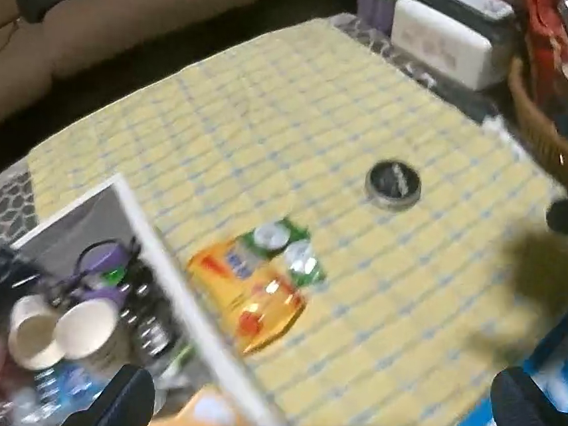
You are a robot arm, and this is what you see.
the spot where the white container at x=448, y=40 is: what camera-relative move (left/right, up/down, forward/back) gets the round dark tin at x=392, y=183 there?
right by 9.5 centimeters / up by 20.8 centimeters / forward by 6.3 centimeters

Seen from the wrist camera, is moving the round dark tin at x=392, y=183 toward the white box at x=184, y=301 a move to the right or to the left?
left

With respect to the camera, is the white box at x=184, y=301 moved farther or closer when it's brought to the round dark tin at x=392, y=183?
farther

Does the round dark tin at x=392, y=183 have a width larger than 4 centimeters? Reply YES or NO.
YES

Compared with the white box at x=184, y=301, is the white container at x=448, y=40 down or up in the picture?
up

